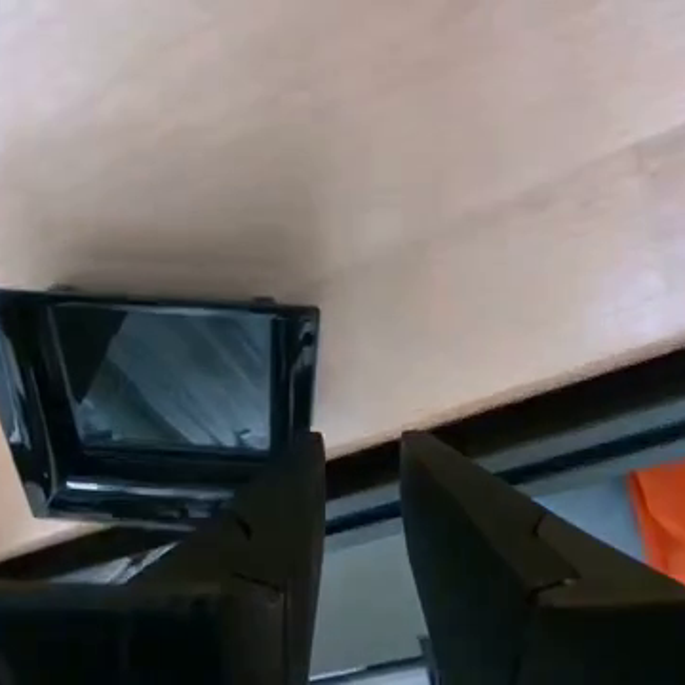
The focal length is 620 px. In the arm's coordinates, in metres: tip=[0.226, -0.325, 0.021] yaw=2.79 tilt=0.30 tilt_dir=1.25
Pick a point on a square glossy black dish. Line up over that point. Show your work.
Square glossy black dish: pixel (147, 389)
Going straight down, the gripper lands at: (331, 357)
Offset right in the image ~ -0.040 m
Offset up in the image ~ -0.005 m
Image right, in the arm's axes = (cos(yaw), sin(yaw)) = (cos(2.79), sin(2.79)) = (-0.939, 0.344)
Image up, in the arm's axes = (-sin(yaw), cos(yaw)) = (-0.344, -0.939)
Move = offset right * image right + offset up * image up = -0.040 * (-0.939, 0.344) + (-0.005) * (-0.344, -0.939) = (0.039, -0.009) m
Goal = tip + move = (0.226, -0.325) + (0.039, -0.009) = (0.265, -0.334) m
Distance to move = sqrt(0.039**2 + (-0.009)**2) = 0.040 m
Already lined up (within 0.02 m)? 0.040 >= 0.02, so no
